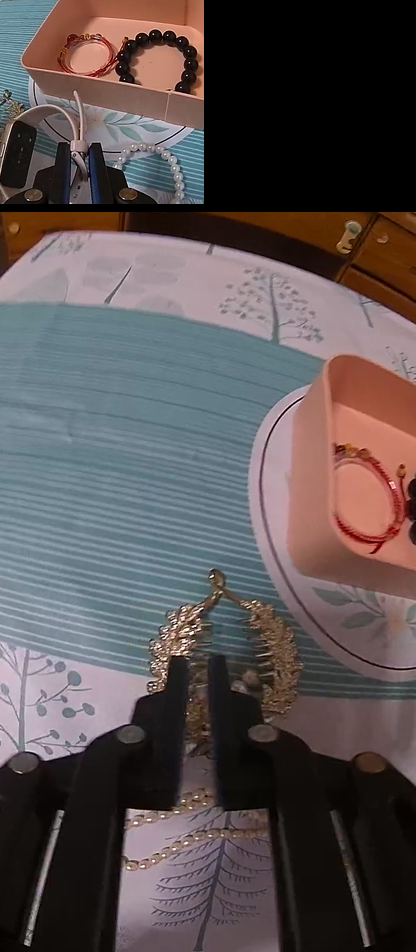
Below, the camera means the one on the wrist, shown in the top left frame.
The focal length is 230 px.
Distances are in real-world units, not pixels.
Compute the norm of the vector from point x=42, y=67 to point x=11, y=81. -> 2.1 inches.
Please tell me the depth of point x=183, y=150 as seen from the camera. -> 7.2 inches.
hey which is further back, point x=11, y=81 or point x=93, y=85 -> Point x=11, y=81.
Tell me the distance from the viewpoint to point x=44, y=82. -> 8.5 inches.
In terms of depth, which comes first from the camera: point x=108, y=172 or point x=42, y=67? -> Point x=108, y=172.
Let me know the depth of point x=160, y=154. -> 7.3 inches.
